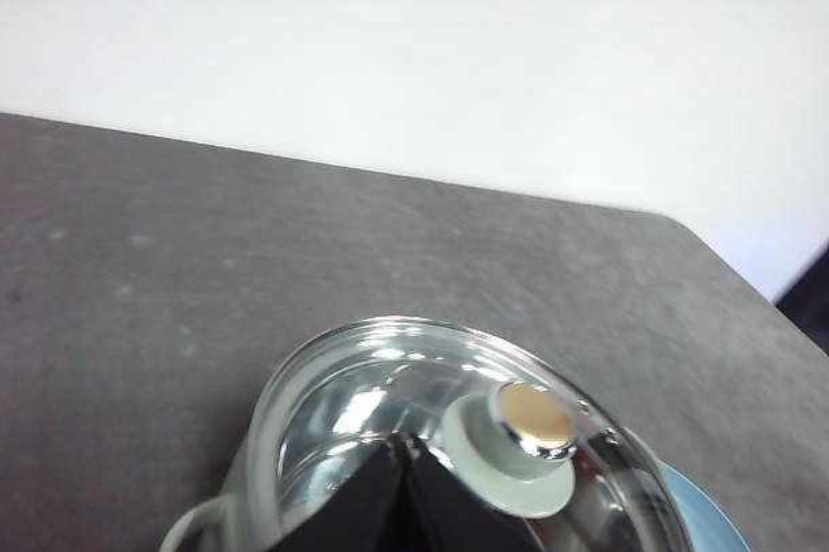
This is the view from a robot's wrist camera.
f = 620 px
<question>If this image were shown on a transparent display and viewed from its back, is the lid near (351, 411) to the left or right of the knob near (529, 437)?</question>
<answer>Right.</answer>
<question>If the lid near (351, 411) is pushed straight away from the knob near (529, 437), which way does the lid near (351, 411) slide in the image, right or left?</question>
<answer>Left.</answer>
